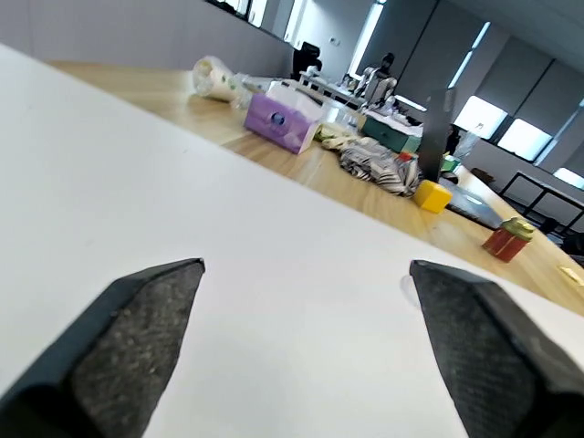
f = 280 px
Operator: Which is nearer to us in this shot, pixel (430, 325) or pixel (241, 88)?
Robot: pixel (430, 325)
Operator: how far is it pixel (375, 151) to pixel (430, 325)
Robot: 0.624 m
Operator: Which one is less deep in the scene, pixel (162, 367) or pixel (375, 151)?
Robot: pixel (162, 367)
